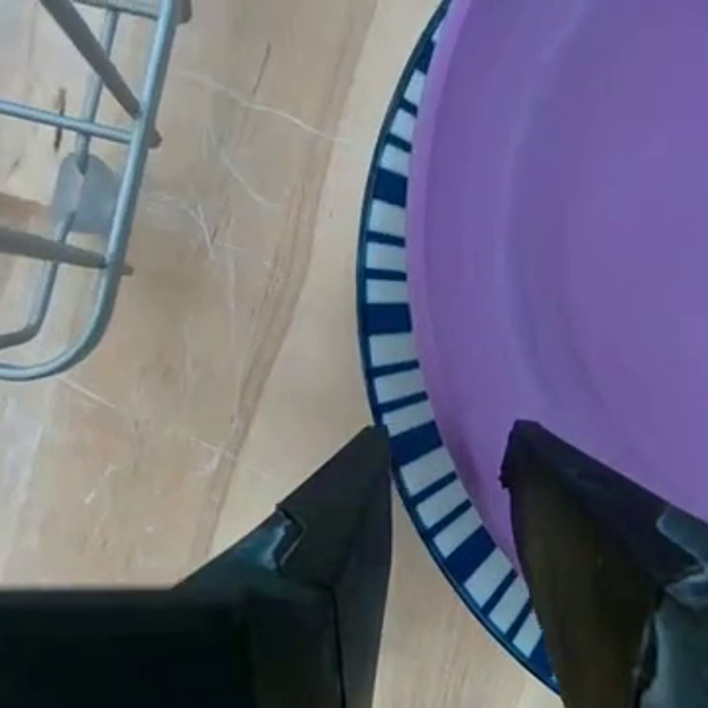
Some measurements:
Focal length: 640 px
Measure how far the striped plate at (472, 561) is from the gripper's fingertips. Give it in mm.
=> 34 millimeters
